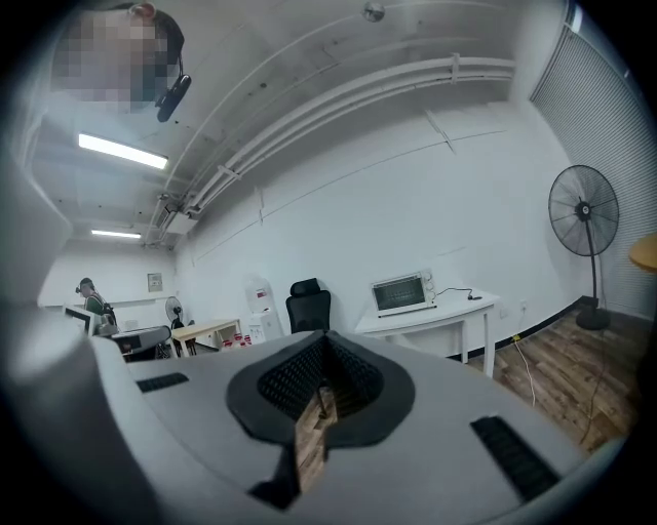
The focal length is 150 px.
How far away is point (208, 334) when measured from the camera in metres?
2.624

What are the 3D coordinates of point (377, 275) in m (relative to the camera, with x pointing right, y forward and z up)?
(0.456, 1.406, -0.184)

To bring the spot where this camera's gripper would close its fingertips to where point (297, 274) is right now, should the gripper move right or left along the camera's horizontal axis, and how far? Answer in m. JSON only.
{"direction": "left", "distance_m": 0.359}

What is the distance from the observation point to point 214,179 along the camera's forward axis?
5.547 feet

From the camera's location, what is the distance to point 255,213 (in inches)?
82.80

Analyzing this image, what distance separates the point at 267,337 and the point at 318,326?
27.47 inches

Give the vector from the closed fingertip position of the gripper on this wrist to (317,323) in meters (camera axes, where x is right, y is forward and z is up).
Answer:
(-0.102, 1.347, -0.620)

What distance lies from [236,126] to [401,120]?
2.296 meters

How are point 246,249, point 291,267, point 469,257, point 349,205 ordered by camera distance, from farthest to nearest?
point 246,249
point 291,267
point 349,205
point 469,257

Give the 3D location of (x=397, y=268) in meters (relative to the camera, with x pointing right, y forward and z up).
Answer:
(0.629, 1.334, -0.113)

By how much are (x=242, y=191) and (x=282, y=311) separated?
6.617ft

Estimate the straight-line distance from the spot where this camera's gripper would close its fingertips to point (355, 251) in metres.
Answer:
1.419

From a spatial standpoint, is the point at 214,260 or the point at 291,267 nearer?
the point at 291,267

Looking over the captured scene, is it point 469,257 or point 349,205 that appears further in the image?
point 349,205

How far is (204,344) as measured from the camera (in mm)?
2756

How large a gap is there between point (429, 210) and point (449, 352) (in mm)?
1343

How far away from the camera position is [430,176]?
3.982 ft

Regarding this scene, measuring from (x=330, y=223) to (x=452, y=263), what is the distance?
48.66 inches

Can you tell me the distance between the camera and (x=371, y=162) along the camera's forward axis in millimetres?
1450

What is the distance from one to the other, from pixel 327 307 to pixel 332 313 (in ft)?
0.497

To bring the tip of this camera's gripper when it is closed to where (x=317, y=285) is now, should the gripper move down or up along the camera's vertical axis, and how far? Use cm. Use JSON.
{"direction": "down", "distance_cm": 25.5}

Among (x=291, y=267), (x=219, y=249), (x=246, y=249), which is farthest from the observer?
(x=219, y=249)

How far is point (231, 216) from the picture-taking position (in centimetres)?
236.1

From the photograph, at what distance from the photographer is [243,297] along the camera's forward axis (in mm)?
2151

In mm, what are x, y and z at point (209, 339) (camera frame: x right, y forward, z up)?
(-2577, 2617, -1833)

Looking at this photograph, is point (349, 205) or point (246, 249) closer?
point (349, 205)

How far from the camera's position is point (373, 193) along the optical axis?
4.721 ft
